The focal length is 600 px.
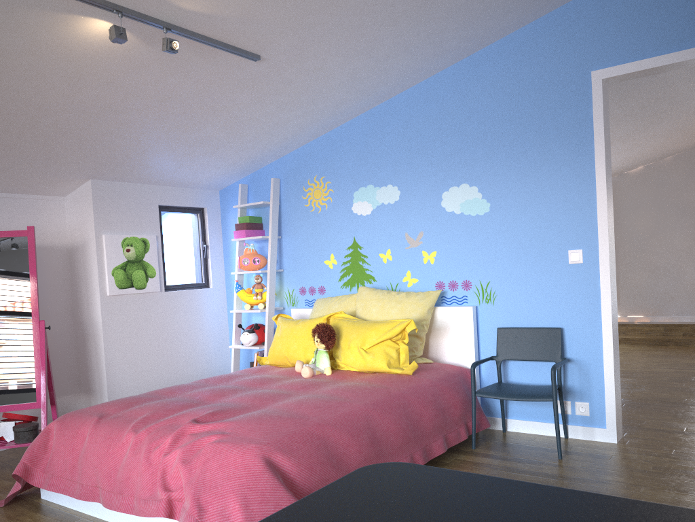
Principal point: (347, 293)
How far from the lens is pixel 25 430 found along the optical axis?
3.62 metres

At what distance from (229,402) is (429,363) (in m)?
1.40

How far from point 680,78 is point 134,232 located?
4.88 meters

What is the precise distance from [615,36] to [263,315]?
322 centimetres

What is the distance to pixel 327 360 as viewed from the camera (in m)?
3.62

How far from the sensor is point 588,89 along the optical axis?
343cm

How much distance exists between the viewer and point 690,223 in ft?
29.0

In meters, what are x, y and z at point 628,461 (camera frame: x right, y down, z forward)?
(1.47, 0.88, 3.15)

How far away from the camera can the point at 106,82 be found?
309 centimetres

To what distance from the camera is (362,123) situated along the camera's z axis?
4343 mm

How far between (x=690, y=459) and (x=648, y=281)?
681 cm

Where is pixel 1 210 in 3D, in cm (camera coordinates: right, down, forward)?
(-239, -58, 415)

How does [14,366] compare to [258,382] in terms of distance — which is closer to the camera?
[258,382]

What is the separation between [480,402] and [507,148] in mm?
1632

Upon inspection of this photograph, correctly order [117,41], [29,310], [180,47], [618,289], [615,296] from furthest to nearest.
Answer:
[618,289] > [29,310] > [615,296] > [180,47] > [117,41]

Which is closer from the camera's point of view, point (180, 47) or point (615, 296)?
point (180, 47)

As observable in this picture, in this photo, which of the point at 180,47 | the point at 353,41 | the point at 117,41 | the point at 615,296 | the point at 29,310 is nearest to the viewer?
the point at 117,41

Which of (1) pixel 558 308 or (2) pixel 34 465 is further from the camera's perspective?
(1) pixel 558 308

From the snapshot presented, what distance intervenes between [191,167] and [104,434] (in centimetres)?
237

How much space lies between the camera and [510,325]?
3801mm

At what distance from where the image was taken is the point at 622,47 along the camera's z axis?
331 centimetres

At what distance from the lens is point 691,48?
3114mm

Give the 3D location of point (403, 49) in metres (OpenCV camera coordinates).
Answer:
(0.33, -1.44, 3.53)
